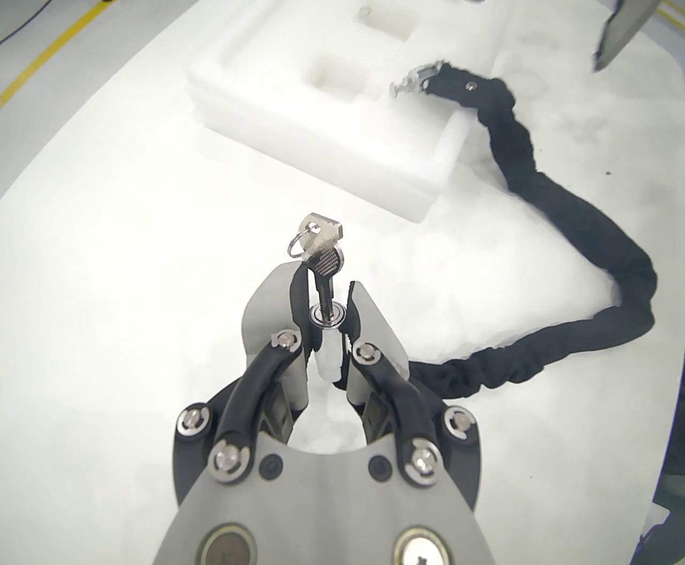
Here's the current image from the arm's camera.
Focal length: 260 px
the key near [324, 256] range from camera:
108 millimeters
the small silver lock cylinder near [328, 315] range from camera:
113 millimeters
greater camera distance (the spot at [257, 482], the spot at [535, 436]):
The spot at [535, 436]
